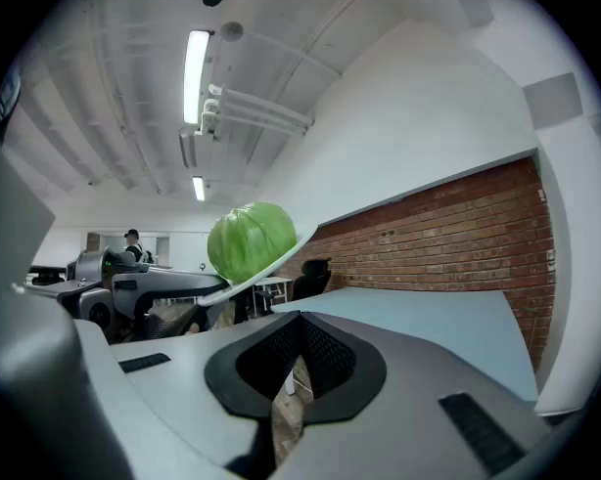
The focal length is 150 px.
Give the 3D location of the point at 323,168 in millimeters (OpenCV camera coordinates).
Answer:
(244, -761, 1465)

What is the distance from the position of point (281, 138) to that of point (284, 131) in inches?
22.25

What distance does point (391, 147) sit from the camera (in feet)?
2.74

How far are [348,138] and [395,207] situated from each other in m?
0.76

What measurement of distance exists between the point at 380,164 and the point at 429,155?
13.73 inches

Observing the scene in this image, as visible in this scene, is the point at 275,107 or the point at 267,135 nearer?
the point at 275,107

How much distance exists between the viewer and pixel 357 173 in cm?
110.0

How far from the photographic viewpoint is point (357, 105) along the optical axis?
1012 mm

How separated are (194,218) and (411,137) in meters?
5.01

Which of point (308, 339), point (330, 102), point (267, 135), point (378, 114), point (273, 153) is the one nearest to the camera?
point (308, 339)

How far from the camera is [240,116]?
4.657 ft

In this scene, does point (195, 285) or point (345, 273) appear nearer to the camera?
point (195, 285)

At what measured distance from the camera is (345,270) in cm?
140.1

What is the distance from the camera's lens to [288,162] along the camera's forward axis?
216.9 centimetres

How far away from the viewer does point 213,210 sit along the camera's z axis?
4137 mm

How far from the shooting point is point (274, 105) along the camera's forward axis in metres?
1.33

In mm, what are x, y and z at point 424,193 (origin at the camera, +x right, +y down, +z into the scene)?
(824, -311, 785)

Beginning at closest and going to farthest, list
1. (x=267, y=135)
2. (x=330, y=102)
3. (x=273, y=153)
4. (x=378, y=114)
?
(x=378, y=114), (x=330, y=102), (x=267, y=135), (x=273, y=153)

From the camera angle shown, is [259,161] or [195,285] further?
[259,161]

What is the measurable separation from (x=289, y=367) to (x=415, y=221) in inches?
44.09

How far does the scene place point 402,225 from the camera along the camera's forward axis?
0.93m

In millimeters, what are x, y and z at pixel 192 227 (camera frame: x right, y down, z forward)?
(-3204, -371, 3799)

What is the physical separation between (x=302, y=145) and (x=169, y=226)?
4.31 meters
